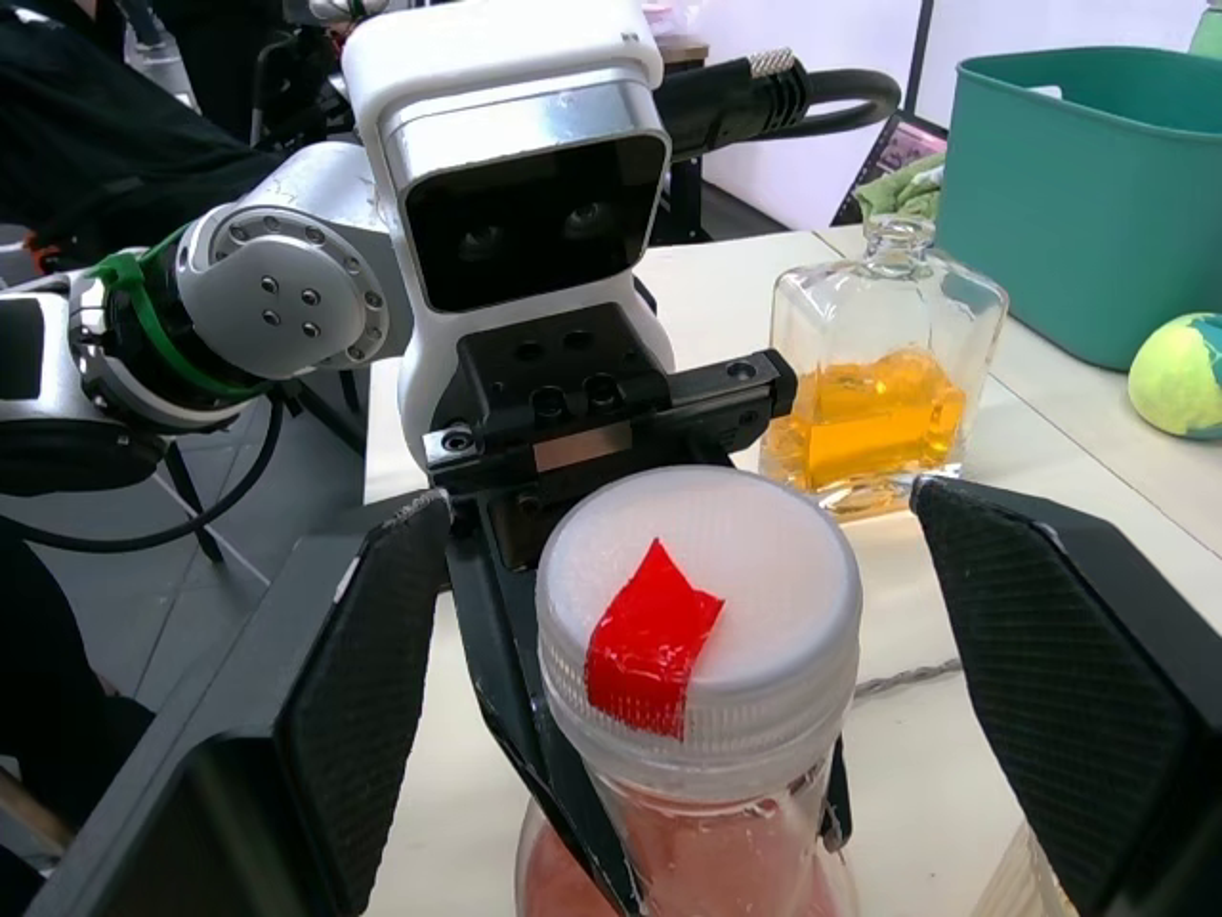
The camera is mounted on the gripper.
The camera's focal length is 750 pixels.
The real-world width of the round white ribbed screw cap @ <695, 593> is close to 1.4 inches.
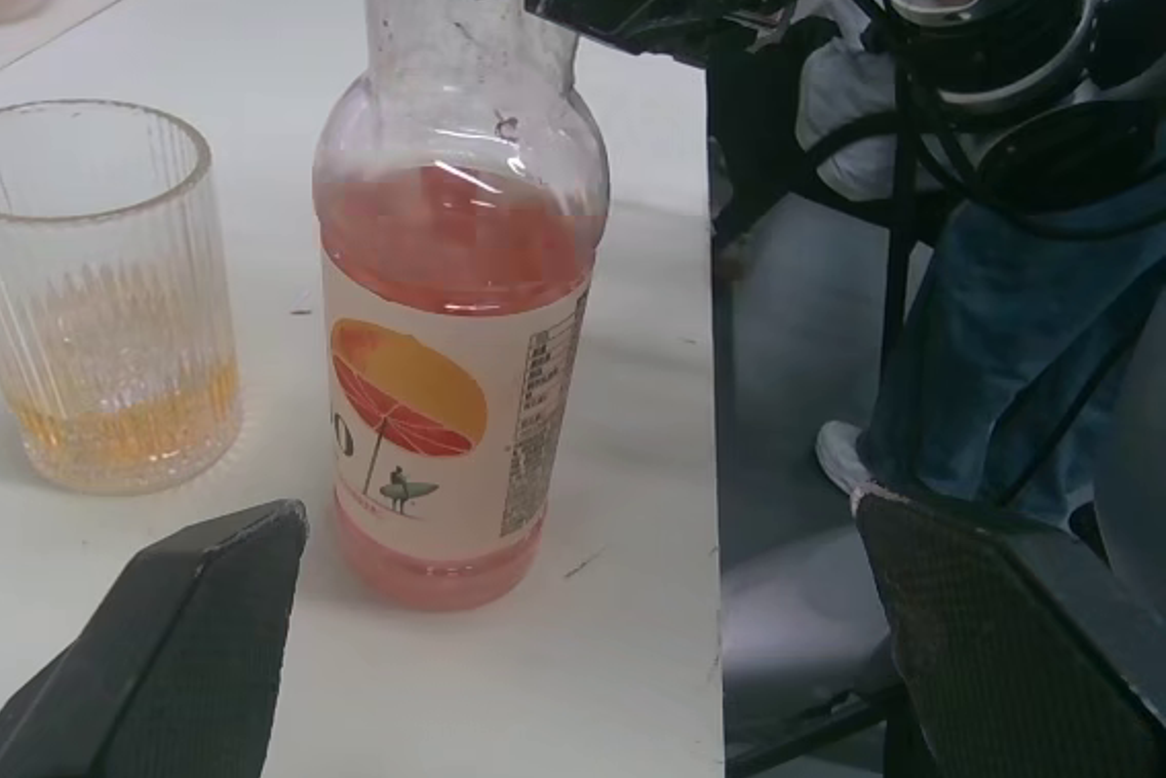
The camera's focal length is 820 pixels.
The real-world width of the little yellow-orange liquid @ <99, 395> is close to 2.5 inches.
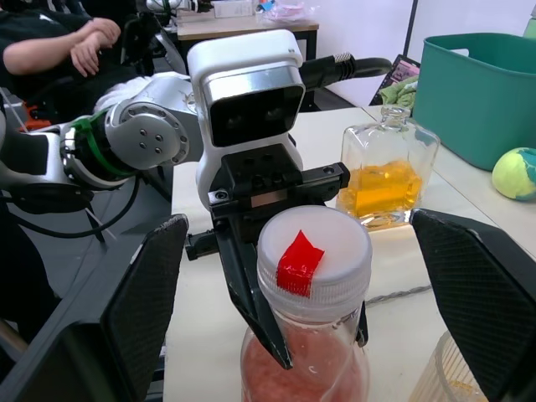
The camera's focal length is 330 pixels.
The real-world width of the cap @ <311, 251> is close to 1.4 inches.
